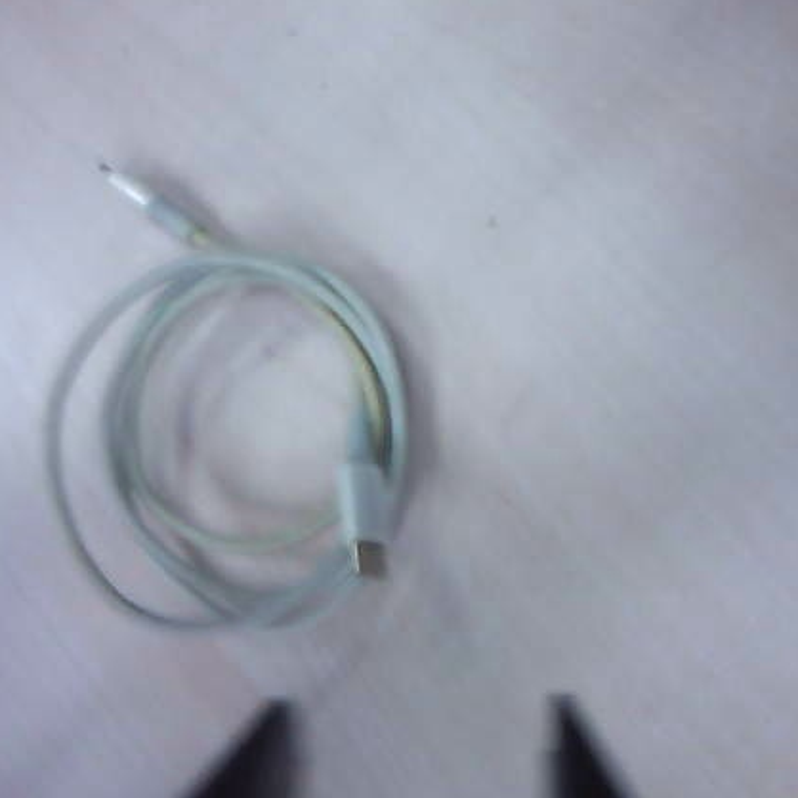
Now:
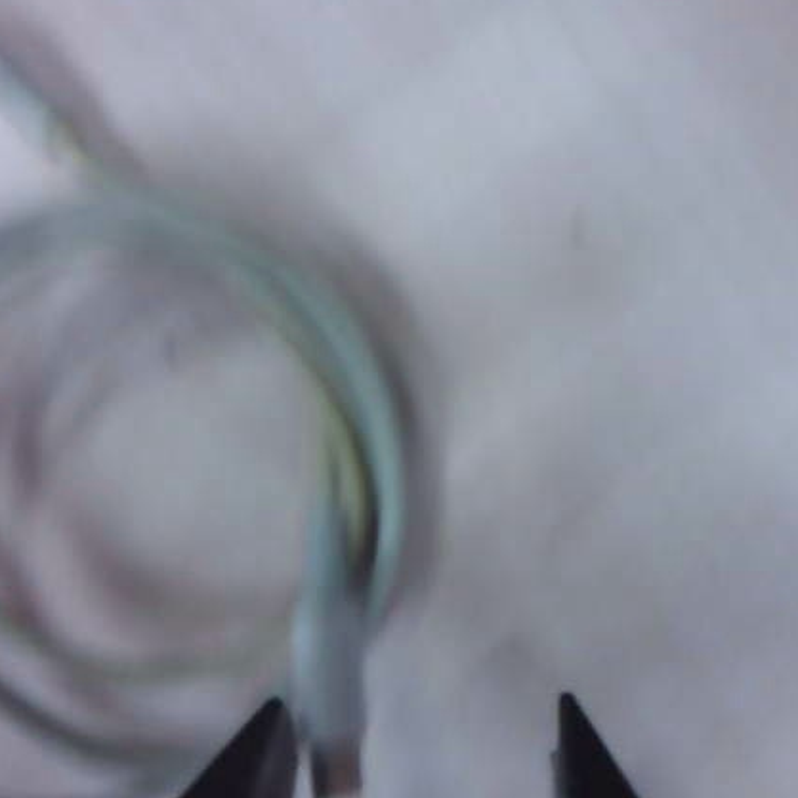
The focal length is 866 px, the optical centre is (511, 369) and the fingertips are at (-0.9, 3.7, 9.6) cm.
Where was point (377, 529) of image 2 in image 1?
[391, 426]
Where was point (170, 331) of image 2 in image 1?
[266, 339]
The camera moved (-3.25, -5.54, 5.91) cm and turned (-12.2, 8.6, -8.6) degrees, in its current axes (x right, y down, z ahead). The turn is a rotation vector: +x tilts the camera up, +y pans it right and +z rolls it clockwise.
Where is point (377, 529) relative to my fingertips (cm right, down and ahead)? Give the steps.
In image 1: (391, 426)
Lens distortion: small
Corrected for the turn = (391, 426) rotated by (12.2, -8.6, 8.6) degrees = (259, 210)
Disparity in y = 210 − 529 = -319 px
Pixels from centre = 210 − 369 = -159 px
Depth = (focal length × move down − pixels from centre × move ahead) / disparity = (866 × (-5.54) − (-159) × 5.91) / (-319) = (-4797.64 − (-939.69)) / (-319) = -3857.95 / (-319) = 12.1 cm
Right of the camera = (x − centre x) × depth / focal length = (377 − 511) × 12.1 / 866 = -1.9 cm
Down from the camera = (y − centre y) × depth / focal length = (529 − 369) × 12.1 / 866 = 2.2 cm
Offset = (right, down, depth) − fingertips = (-1.9, 2.2, 12.1) − (-0.9, 3.7, 9.6) = (-1.0, -1.5, 2.5) cm
Would closing now pinch that exact spot? no
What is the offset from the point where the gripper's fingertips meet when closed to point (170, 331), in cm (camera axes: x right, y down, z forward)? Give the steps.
In image 1: (266, 339)
Lens distortion: small
Corrected for the turn = (266, 339) rotated by (12.2, -8.6, 8.6) degrees = (129, 92)
Disparity in y = 92 − 331 = -239 px
Pixels from centre = 92 − 369 = -277 px
Depth = (focal length × move down − pixels from centre × move ahead) / disparity = (866 × (-5.54) − (-277) × 5.91) / (-239) = (-4797.64 − (-1637.07)) / (-239) = -3160.57 / (-239) = 13.2 cm
Right of the camera = (x − centre x) × depth / focal length = (170 − 511) × 13.2 / 866 = -5.2 cm
Down from the camera = (y − centre y) × depth / focal length = (331 − 369) × 13.2 / 866 = -0.6 cm
Offset = (right, down, depth) − fingertips = (-5.2, -0.6, 13.2) − (-0.9, 3.7, 9.6) = (-4.3, -4.3, 3.6) cm
Would closing now pinch that exact spot? no
